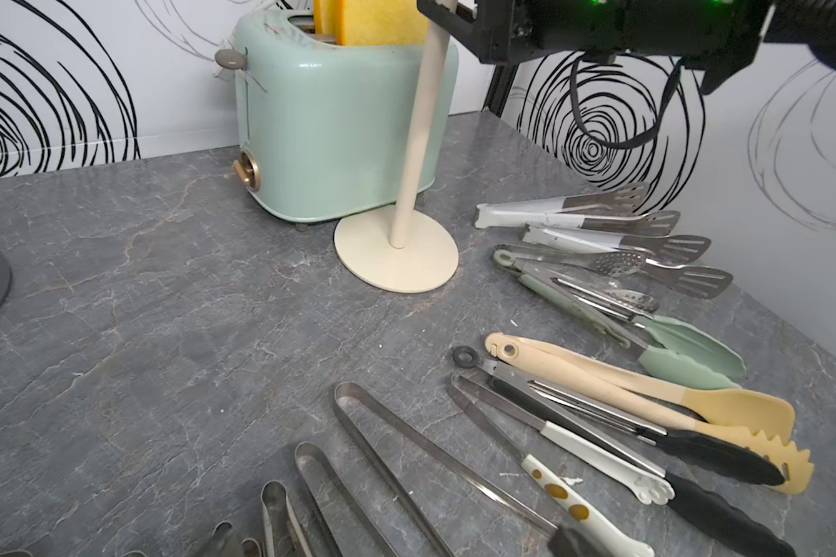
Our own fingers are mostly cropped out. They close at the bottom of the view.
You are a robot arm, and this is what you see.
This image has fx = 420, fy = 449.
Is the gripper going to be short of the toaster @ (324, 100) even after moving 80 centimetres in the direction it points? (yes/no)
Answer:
No.
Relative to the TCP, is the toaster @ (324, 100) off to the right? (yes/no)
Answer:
No.
